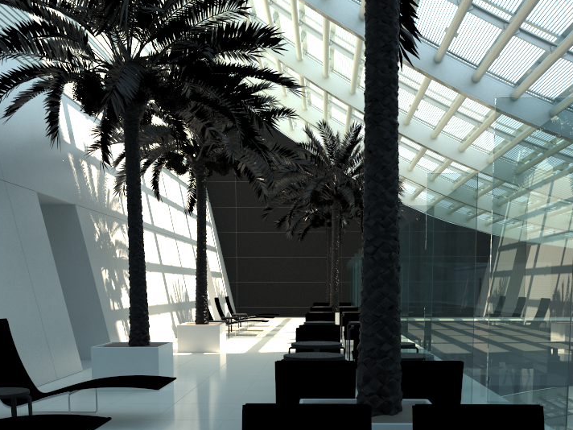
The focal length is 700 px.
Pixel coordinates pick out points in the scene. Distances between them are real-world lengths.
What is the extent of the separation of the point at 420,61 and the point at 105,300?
8.81m

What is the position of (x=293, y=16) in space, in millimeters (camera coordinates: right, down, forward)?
(188, -4988, 19722)

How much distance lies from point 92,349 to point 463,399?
5632 millimetres

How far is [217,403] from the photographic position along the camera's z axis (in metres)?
8.89

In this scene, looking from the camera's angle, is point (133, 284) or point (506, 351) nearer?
point (506, 351)

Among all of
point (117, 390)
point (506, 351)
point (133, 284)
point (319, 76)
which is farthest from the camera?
point (319, 76)

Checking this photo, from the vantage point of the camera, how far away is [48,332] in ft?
38.0

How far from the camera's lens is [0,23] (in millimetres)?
13657

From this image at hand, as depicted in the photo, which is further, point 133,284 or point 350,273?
point 350,273

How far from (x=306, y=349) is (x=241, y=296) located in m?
24.7

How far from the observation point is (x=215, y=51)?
10.8 m

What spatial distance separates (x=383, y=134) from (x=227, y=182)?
31114 mm

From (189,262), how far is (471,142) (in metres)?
10.8

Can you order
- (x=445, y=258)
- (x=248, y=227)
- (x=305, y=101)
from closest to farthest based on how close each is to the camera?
(x=445, y=258) → (x=305, y=101) → (x=248, y=227)

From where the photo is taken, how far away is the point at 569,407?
4.21 m

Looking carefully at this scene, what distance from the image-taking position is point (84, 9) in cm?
906

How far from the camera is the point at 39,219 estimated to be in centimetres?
1271

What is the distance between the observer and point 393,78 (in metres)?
5.05

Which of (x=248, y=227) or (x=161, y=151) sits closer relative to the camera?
(x=161, y=151)

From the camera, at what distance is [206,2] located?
10180mm

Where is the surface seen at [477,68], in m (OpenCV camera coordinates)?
(4.15, -3.08, 16.21)

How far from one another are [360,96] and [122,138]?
9.39 m

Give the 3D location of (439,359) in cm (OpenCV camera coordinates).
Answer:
(158, 146, 709)
